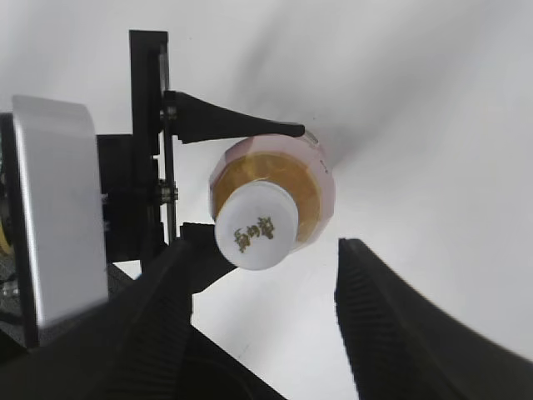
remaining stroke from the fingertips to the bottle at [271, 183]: 5.6 centimeters
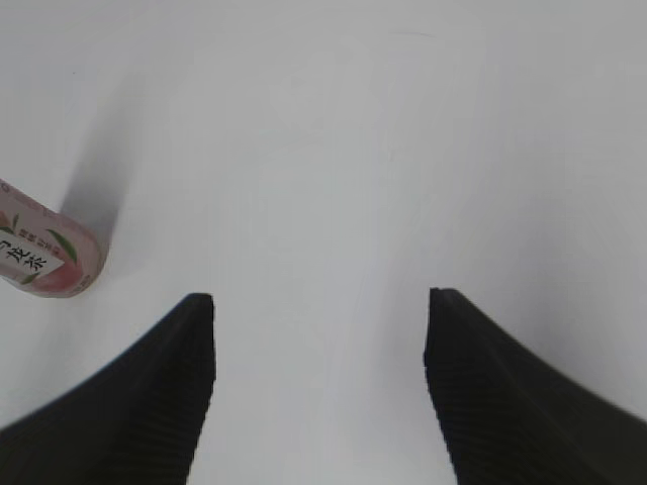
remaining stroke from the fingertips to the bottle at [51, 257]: 20.8 centimeters
